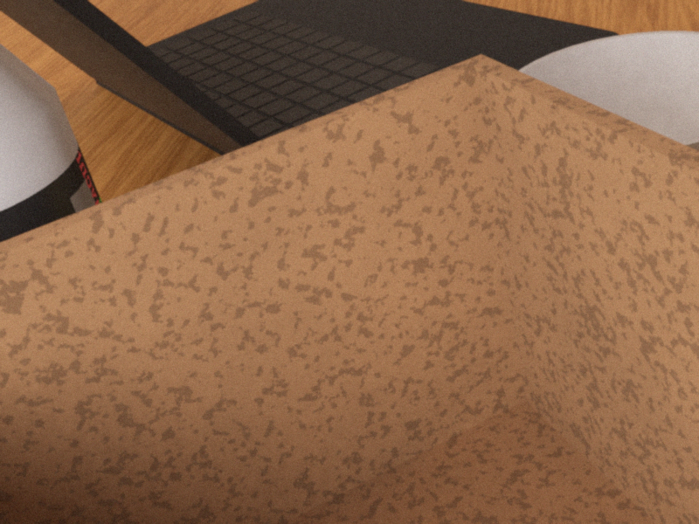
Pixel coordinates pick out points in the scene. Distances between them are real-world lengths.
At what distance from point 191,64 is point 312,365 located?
1.360ft

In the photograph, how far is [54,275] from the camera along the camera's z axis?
0.722ft

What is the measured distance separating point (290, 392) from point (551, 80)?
0.27 meters

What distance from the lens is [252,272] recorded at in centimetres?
24.3

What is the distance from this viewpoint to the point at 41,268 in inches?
8.59

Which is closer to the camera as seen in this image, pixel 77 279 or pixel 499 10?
pixel 77 279

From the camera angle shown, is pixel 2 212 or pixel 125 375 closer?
pixel 125 375

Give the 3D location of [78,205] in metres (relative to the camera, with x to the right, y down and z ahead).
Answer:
(-0.082, -0.017, 0.285)

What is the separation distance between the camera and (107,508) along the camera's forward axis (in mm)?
255

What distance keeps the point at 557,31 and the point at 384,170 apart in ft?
1.09

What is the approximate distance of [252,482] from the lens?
27.2cm

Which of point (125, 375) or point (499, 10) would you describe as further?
point (499, 10)

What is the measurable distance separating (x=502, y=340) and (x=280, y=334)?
75mm

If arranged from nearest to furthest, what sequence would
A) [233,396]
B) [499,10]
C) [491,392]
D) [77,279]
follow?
[77,279] < [233,396] < [491,392] < [499,10]

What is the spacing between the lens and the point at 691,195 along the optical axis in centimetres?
18.3

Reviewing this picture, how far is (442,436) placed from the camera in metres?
0.30

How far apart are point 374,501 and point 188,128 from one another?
29.7 centimetres

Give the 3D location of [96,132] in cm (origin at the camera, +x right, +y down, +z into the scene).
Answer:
(-16.1, -8.3, 59.9)

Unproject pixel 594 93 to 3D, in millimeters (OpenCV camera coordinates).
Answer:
(123, -85, 469)

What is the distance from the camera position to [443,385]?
0.944ft

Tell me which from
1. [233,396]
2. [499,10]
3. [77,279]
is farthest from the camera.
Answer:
[499,10]

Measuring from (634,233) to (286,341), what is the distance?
0.10 meters

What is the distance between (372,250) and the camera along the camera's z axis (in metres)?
0.26
